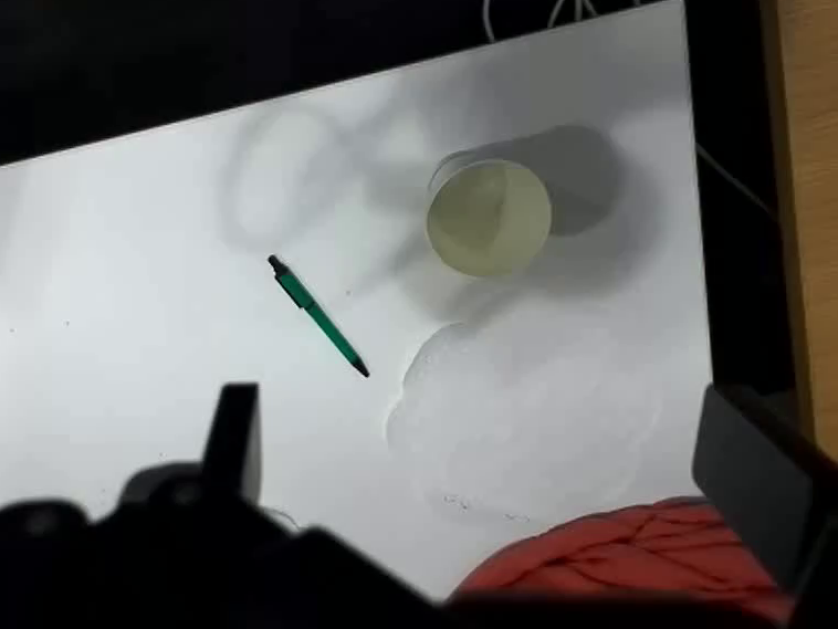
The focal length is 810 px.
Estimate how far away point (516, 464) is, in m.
0.78
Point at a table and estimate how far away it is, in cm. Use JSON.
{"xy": [117, 299], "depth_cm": 70.2}
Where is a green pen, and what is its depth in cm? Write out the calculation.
Pixel: (317, 313)
Opposite edges: (268, 257), (368, 376)
Size in pixels = √((368 − 268)² + (376 − 257)²) = 155 px
Physical size ≈ 14.4 cm
Distance from the camera = focal length × physical size / size in pixels = 810 × 14.4 / 155 = 75.3 cm
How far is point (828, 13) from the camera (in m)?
0.64
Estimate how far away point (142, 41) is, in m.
1.28
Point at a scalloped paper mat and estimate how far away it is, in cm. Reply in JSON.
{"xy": [529, 420], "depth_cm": 76.3}
